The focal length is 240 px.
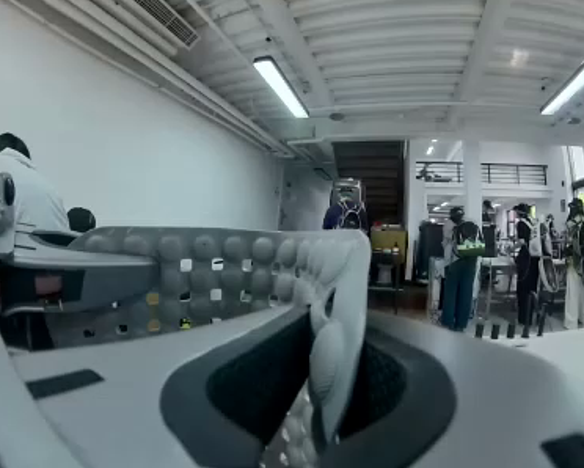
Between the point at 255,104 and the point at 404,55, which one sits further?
the point at 255,104

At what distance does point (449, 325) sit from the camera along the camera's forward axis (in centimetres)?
241.0

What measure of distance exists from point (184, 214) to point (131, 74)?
176.9cm

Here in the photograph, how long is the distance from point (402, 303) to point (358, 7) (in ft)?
12.155

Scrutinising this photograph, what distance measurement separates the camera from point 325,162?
4.774m

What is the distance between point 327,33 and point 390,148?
2.684m

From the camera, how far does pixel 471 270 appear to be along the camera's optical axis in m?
2.271

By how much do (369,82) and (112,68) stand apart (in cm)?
284.3

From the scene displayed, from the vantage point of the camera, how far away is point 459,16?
1119 mm

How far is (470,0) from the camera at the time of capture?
937 mm

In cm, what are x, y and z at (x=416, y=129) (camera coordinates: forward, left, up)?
(305.7, -191.2, 154.1)

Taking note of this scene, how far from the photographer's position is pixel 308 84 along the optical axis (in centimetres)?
249.1

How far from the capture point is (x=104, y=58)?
1.531 m

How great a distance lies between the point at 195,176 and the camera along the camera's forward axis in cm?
300.5

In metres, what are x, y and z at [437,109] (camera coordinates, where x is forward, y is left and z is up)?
(2.645, -2.056, 1.694)

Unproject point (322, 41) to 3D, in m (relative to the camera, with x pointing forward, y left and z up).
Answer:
(1.766, -0.270, 1.819)

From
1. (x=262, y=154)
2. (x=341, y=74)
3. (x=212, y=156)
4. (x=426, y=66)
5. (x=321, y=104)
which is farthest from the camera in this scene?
(x=262, y=154)

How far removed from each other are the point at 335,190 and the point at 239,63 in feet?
8.141

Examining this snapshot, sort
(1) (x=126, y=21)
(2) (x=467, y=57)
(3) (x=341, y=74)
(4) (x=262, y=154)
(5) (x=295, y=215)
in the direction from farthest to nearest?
(5) (x=295, y=215)
(4) (x=262, y=154)
(3) (x=341, y=74)
(2) (x=467, y=57)
(1) (x=126, y=21)

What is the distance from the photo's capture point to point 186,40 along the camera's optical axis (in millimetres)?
1613

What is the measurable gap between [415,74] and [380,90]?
0.497 metres

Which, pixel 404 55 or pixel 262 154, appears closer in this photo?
pixel 404 55

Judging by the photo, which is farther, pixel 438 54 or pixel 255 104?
pixel 255 104
